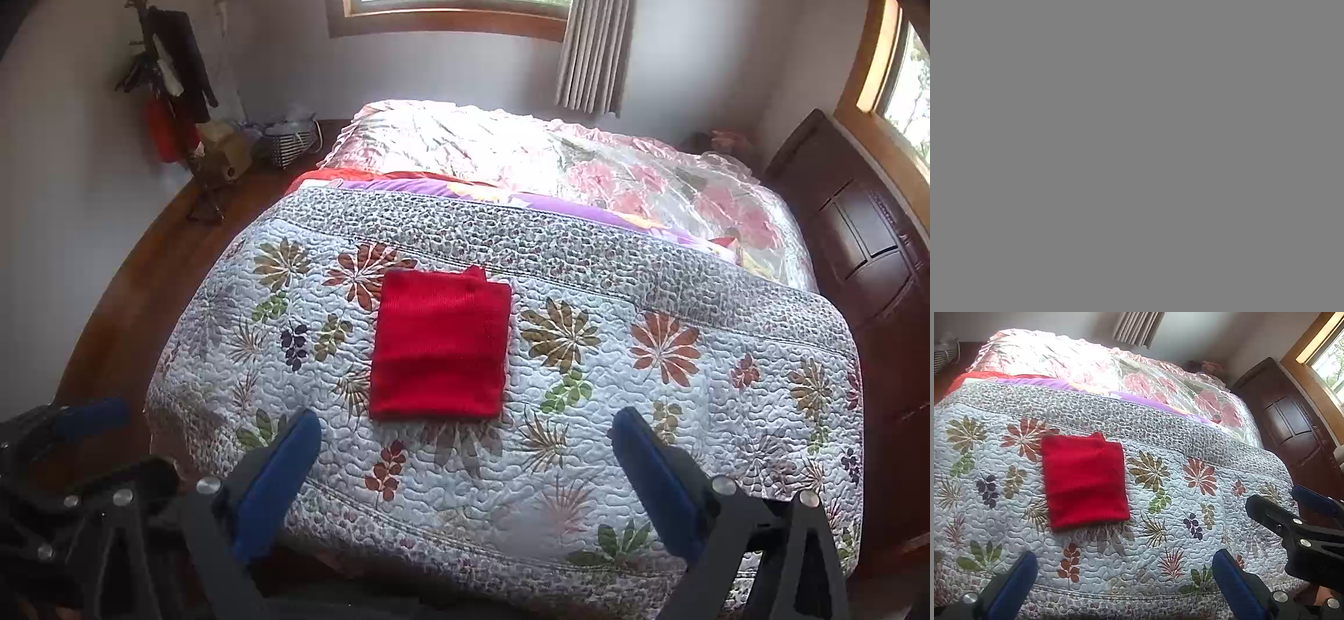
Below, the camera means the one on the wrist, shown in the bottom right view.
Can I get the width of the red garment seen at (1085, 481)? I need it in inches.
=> Approximately 8.8 in
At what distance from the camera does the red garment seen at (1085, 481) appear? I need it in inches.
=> Approximately 22.0 in
